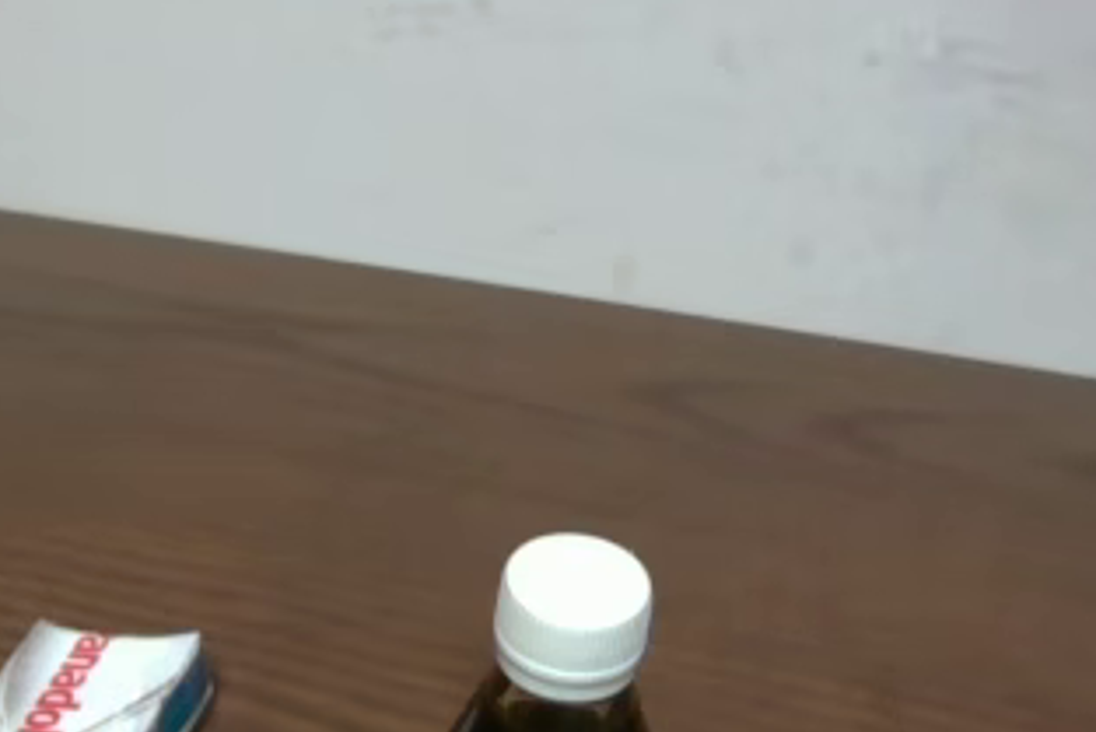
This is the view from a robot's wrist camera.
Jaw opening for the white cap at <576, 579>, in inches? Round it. 1 in
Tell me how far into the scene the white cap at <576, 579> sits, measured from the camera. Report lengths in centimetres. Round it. 22 cm
